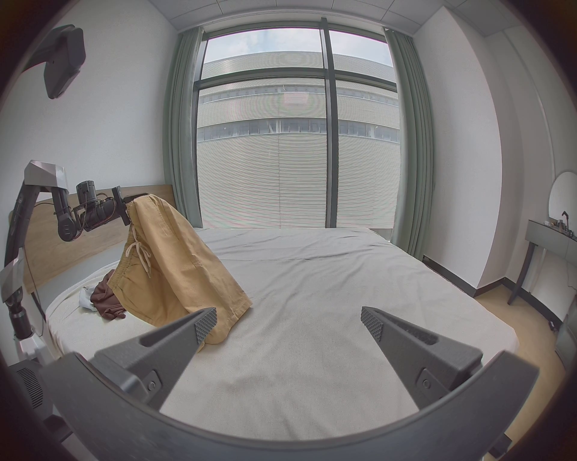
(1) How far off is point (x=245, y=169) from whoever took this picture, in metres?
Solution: 1.488 m
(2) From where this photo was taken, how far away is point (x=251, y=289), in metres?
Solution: 0.579 m
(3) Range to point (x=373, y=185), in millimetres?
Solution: 1420 mm
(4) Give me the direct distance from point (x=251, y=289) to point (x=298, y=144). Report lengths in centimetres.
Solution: 140.8 cm
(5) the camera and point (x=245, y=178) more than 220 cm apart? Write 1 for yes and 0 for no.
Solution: 0
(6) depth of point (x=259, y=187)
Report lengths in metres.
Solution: 1.534 m
